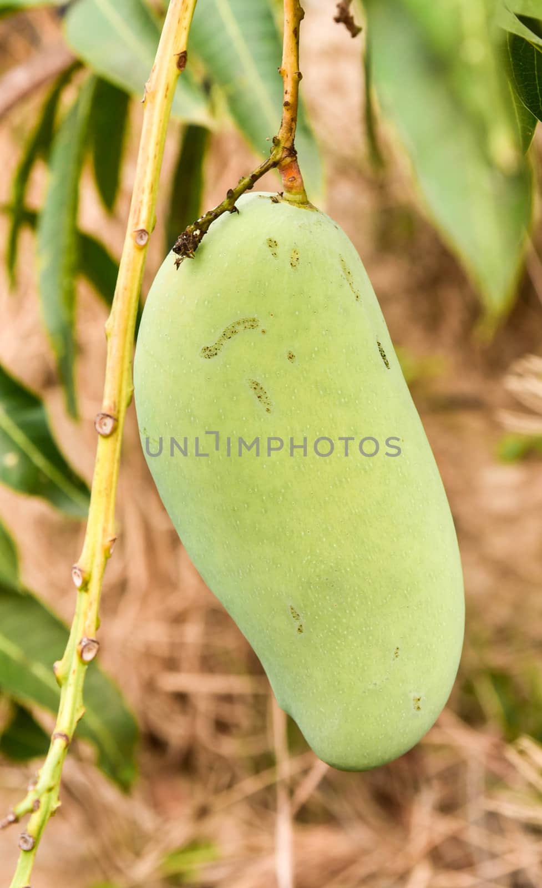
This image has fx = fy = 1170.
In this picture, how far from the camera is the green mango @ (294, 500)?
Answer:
0.283 m
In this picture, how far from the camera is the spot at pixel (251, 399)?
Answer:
0.281 m
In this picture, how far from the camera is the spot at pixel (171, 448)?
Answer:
0.298 m
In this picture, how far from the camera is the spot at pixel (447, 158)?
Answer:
0.215 m
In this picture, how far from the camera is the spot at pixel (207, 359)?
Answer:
0.285 m
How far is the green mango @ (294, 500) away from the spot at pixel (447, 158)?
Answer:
0.098 m
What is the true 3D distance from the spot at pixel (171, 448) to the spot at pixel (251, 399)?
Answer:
0.029 m
